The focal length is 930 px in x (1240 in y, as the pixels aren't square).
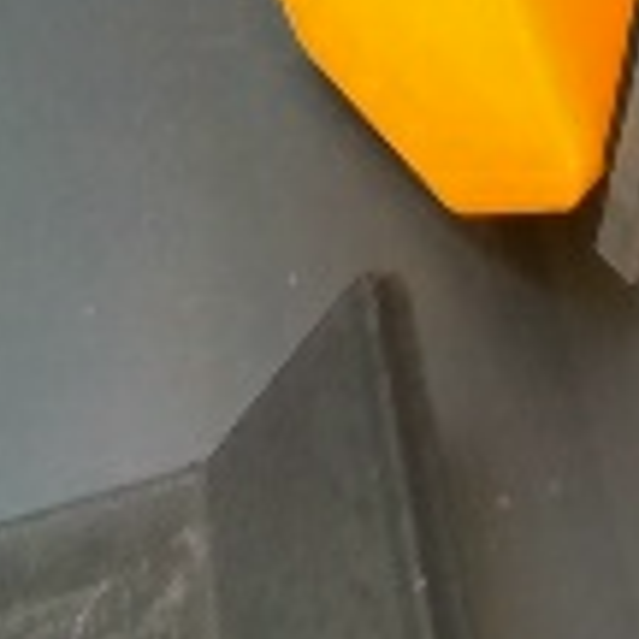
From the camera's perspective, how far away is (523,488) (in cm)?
13.6

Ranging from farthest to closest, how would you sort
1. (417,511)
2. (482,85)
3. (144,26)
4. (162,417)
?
(144,26) → (162,417) → (482,85) → (417,511)

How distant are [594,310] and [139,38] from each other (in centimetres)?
9.3

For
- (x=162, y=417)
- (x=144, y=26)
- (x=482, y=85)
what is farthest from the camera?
(x=144, y=26)

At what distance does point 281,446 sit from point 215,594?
0.067 feet

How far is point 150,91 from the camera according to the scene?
0.172 meters

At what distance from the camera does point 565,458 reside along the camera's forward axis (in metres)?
0.137

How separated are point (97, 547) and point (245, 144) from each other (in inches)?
2.31

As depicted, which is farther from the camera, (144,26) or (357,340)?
(144,26)

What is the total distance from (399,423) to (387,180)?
62 mm

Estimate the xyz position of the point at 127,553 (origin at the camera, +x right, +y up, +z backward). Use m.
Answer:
(-0.026, -0.024, -0.133)

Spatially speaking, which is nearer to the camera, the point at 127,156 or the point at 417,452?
the point at 417,452

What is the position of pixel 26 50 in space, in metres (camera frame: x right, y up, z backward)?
(-0.055, 0.038, -0.178)

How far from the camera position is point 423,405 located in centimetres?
10.5

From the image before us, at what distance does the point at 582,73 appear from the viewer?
0.117 metres

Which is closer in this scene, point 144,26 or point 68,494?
point 68,494

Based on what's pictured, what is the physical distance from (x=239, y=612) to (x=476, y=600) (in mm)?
33

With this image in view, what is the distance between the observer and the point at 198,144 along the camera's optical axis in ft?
0.544

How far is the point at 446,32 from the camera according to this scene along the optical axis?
0.412ft

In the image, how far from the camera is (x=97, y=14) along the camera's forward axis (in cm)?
18.0

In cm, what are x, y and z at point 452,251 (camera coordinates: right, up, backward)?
(2.2, 0.9, -15.2)

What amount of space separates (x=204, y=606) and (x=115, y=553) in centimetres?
1.4

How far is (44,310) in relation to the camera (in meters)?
0.157
